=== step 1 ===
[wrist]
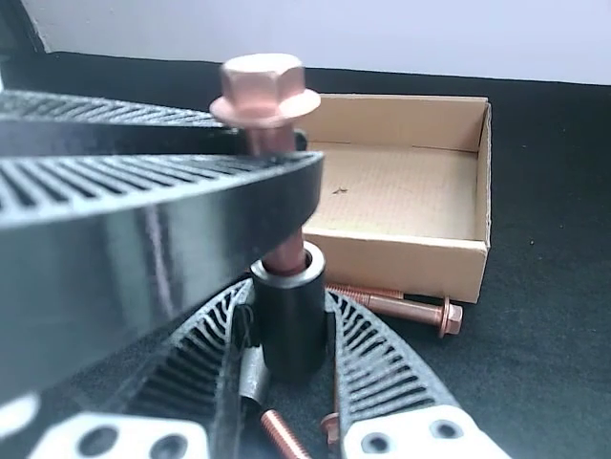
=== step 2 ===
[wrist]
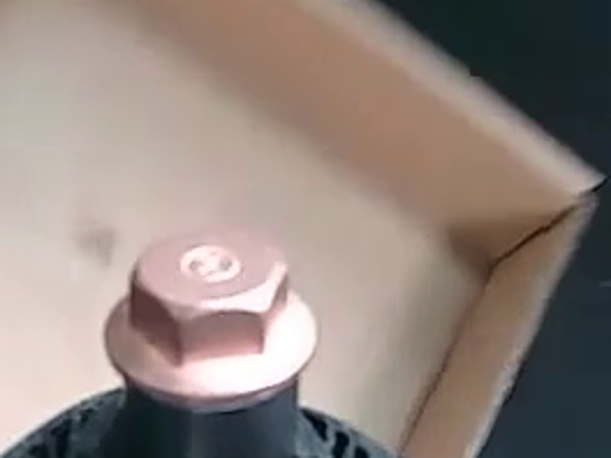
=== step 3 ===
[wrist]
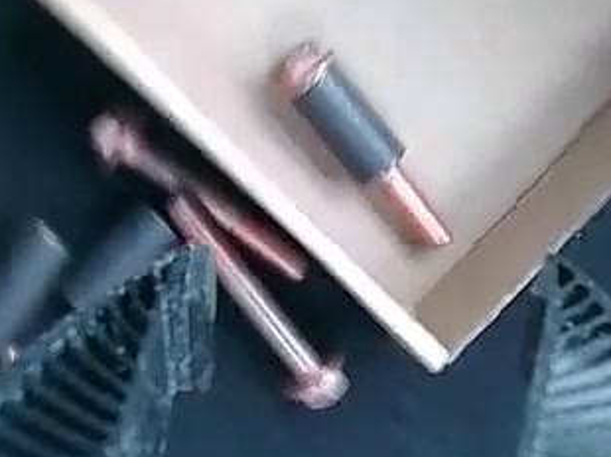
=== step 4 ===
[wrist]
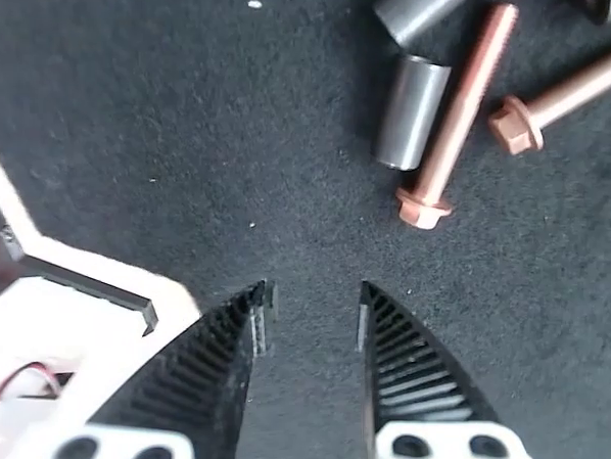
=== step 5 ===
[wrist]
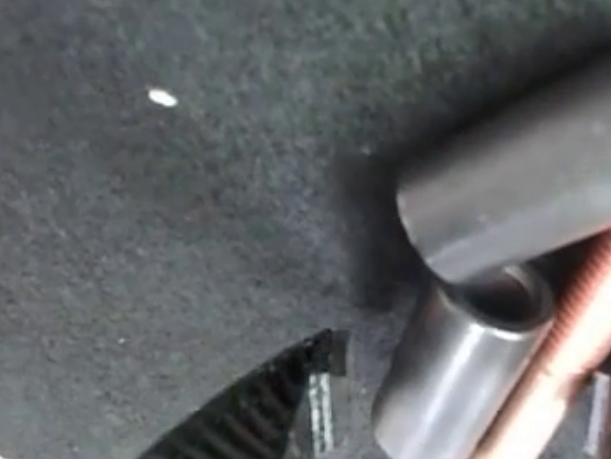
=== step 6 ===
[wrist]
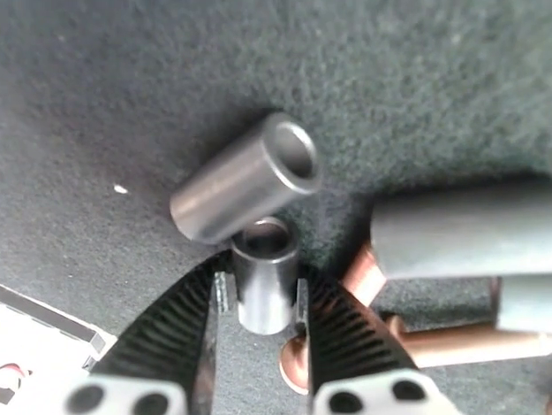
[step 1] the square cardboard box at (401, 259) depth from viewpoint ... 8.4 in
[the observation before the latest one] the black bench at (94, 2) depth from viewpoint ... 4.5 in
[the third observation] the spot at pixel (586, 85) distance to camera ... 11.4 in
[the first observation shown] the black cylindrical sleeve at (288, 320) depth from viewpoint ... 4.5 in
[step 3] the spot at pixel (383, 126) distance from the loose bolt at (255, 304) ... 2.6 in
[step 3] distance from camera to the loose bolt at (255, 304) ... 10.6 in
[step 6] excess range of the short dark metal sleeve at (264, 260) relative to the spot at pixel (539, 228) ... 0.9 in
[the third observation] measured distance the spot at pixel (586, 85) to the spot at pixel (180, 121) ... 5.5 in
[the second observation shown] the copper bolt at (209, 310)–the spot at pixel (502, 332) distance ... 7.1 in
